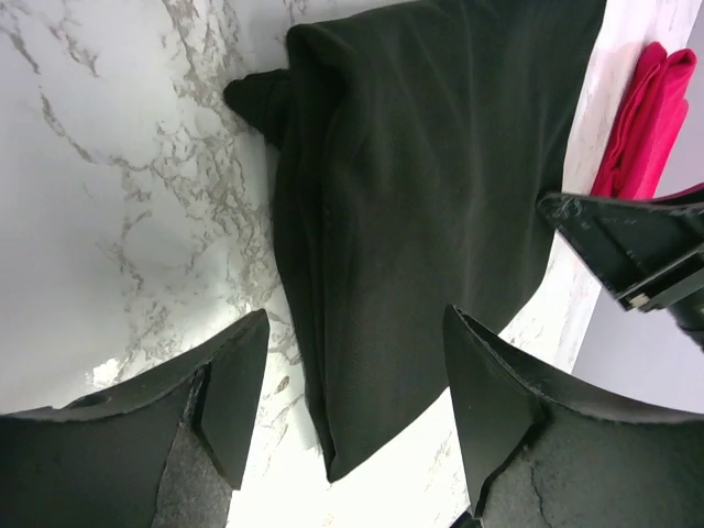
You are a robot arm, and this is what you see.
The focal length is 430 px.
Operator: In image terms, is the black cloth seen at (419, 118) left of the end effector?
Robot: No.
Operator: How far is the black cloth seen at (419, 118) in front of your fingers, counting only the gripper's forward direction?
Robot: 0.081 m ahead.
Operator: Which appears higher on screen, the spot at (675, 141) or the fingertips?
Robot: In the photo, the spot at (675, 141) appears higher than the fingertips.
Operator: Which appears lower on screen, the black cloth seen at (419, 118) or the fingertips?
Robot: In the picture, the fingertips appear lower than the black cloth seen at (419, 118).
